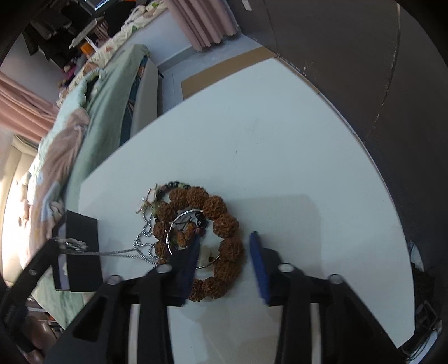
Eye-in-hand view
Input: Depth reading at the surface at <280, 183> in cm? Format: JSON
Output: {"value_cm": 13.3}
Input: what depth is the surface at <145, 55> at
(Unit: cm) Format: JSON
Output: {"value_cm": 97.2}
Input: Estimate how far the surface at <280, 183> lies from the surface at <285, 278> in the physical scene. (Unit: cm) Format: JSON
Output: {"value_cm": 8.1}
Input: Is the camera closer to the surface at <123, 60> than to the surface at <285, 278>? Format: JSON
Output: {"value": false}
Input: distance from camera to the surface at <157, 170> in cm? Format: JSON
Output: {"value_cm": 19.3}
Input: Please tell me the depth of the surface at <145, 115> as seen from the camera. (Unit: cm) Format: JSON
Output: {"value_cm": 71.6}
